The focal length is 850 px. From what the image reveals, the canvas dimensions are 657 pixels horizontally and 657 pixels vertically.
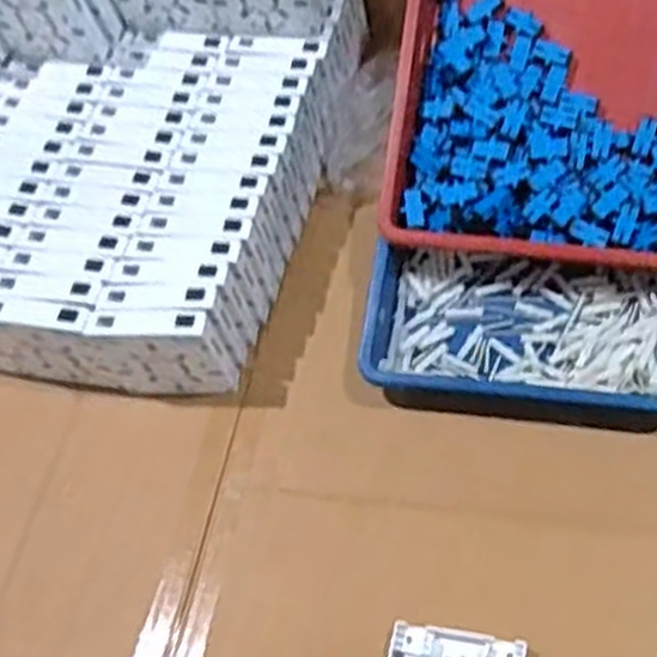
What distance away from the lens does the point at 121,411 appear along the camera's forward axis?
68.9 cm

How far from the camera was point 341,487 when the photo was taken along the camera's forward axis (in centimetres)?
61.4

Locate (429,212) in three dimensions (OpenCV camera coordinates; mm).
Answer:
(77, -87, 640)

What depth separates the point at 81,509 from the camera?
650mm

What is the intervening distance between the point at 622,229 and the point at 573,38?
168mm

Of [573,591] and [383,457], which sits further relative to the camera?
[383,457]

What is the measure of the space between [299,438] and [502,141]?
0.269 m

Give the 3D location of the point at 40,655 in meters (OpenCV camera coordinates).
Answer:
(-0.192, 0.221, 0.592)

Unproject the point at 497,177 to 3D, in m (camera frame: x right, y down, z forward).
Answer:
(0.127, -0.113, 0.632)

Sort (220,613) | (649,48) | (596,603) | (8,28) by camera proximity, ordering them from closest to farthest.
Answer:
(596,603)
(220,613)
(649,48)
(8,28)

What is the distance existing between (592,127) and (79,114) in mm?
413

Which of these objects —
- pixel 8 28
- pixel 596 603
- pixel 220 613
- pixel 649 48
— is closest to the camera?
pixel 596 603

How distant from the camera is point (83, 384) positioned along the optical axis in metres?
0.702

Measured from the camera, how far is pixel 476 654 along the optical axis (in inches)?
20.43

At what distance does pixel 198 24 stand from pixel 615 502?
528 millimetres

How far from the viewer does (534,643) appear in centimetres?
52.2

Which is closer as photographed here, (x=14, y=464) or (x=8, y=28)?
(x=14, y=464)

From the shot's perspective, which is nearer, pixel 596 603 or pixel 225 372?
pixel 596 603

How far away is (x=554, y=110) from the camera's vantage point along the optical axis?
640 millimetres

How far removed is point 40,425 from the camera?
0.696 metres

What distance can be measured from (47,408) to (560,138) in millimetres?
449

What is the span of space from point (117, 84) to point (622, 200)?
0.427 m

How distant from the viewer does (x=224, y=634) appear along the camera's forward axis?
0.570 m
